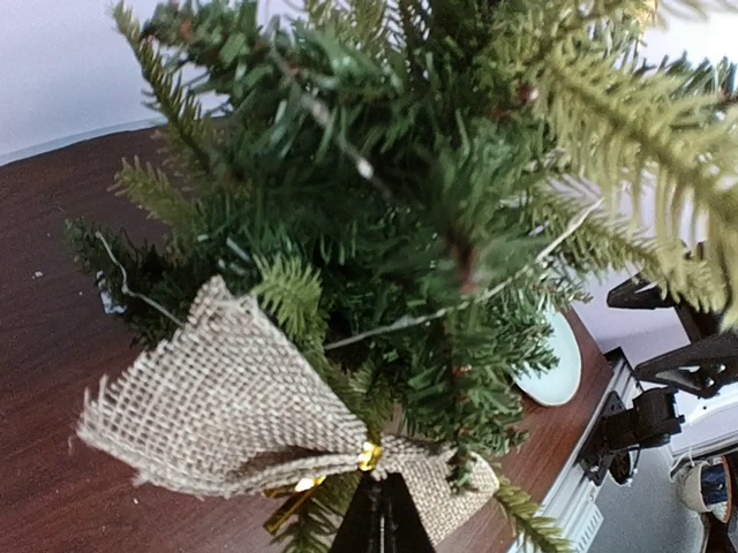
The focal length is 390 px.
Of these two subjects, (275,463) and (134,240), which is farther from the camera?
(134,240)

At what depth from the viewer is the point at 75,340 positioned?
0.280m

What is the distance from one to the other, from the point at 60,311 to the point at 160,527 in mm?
217

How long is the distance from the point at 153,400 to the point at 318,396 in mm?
39

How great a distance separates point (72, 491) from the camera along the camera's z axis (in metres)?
0.220

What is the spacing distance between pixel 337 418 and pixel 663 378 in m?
0.252

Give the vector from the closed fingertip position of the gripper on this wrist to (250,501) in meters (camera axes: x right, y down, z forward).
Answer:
(-0.114, 0.135, 0.200)

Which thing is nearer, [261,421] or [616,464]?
[261,421]

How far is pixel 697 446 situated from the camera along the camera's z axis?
1.951 ft

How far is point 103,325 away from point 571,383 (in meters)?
0.623

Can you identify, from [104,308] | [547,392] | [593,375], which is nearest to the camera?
[104,308]

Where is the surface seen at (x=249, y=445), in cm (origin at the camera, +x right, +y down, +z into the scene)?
(-3.2, 3.9, 8.7)

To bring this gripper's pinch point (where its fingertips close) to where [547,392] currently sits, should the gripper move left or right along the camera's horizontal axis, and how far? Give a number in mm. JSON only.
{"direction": "right", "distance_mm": 245}

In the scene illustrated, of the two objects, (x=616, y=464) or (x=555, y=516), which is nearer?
(x=555, y=516)

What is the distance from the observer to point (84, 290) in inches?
11.97

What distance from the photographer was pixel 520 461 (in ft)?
1.480

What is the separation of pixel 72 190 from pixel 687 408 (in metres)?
0.849

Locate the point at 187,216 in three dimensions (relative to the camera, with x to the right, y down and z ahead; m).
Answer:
(-0.073, -0.027, 0.133)

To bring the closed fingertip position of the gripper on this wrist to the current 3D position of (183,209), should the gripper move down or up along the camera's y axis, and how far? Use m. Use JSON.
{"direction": "up", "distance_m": 0.083}

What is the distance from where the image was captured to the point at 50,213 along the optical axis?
0.314 meters

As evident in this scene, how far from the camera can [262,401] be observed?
0.086 meters

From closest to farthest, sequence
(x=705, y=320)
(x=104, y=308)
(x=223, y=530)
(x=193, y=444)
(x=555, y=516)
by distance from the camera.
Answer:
(x=193, y=444) → (x=705, y=320) → (x=223, y=530) → (x=104, y=308) → (x=555, y=516)

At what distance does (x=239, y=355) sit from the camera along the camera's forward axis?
8.3 cm

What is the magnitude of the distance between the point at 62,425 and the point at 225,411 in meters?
0.297

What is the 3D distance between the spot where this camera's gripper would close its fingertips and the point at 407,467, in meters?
0.009

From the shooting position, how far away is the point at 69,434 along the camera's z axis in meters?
0.242

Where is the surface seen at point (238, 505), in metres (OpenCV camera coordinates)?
(-0.123, 0.189, 0.287)
